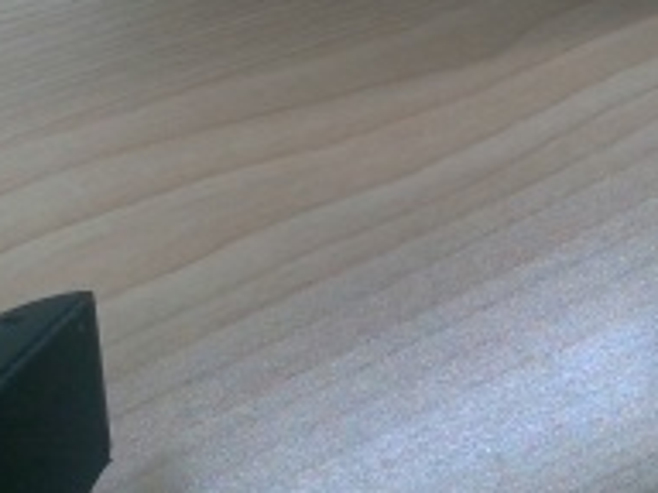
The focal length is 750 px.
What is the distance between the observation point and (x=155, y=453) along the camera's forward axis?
0.469ft

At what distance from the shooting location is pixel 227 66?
0.212m

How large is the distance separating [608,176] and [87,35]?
0.152 meters

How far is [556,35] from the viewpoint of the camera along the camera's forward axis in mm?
215

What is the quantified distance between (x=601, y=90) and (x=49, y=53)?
155 mm

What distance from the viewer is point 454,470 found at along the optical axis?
13.8cm

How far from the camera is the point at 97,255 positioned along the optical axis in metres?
0.173

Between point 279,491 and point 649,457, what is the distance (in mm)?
70

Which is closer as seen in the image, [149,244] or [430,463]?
[430,463]

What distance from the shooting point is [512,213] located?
175 millimetres

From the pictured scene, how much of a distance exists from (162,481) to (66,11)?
0.154 metres

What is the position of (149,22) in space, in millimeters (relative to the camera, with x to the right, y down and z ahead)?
(-53, -66, 226)

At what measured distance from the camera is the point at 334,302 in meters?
0.162

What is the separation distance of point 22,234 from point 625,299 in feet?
0.455

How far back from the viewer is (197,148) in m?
0.193

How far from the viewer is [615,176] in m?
0.181

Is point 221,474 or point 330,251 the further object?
point 330,251

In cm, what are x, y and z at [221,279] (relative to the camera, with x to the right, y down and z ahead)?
(-2.4, 0.7, 16.7)

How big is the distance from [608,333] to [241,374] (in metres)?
0.077

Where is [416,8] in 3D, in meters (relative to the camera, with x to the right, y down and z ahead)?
(0.026, -0.071, 0.225)

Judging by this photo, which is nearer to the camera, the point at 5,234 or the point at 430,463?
the point at 430,463
